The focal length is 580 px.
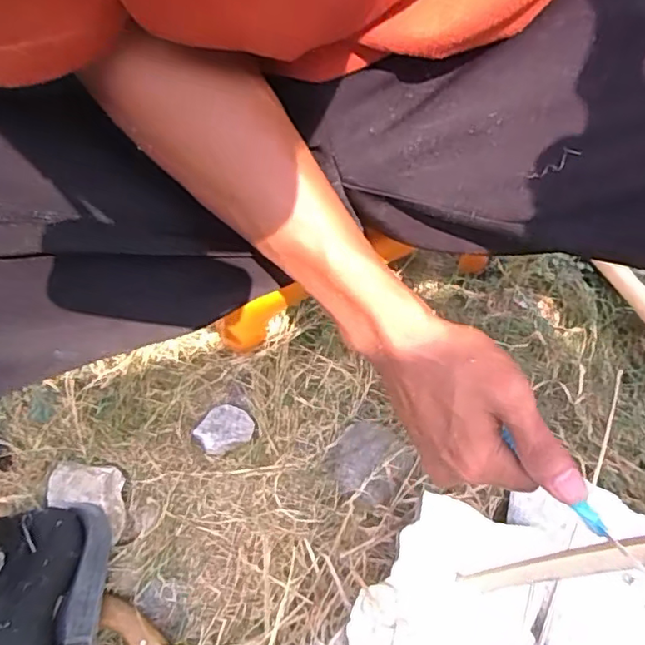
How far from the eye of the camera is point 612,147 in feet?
0.983

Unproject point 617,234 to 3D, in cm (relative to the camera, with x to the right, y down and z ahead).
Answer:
(15.6, -4.6, 30.1)

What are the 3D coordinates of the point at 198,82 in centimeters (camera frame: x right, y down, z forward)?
(-5.8, -11.2, 28.0)

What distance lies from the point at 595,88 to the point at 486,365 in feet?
0.509

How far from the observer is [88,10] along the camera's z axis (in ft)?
0.767

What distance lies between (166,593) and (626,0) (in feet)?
2.064

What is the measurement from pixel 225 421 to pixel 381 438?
0.171m

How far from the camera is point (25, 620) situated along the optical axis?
494 millimetres

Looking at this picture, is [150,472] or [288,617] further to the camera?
[150,472]

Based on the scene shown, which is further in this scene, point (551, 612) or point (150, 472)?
point (150, 472)

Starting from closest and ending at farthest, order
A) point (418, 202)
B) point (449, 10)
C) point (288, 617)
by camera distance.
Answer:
1. point (449, 10)
2. point (418, 202)
3. point (288, 617)

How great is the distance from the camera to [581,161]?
307 millimetres

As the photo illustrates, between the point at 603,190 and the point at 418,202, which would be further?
the point at 418,202

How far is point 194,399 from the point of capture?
2.091 ft

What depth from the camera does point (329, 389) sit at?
631mm

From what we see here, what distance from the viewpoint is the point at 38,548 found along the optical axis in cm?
51.4

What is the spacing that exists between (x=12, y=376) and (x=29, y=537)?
0.898 feet

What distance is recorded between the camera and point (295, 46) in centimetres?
27.2

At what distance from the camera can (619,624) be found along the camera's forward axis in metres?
0.470

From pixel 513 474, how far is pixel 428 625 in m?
0.229

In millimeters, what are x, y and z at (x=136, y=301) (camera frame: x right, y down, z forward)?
(-108, -12, 344)

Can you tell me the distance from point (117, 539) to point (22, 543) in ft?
0.371

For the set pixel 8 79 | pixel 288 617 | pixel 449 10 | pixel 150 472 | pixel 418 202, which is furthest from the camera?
pixel 150 472
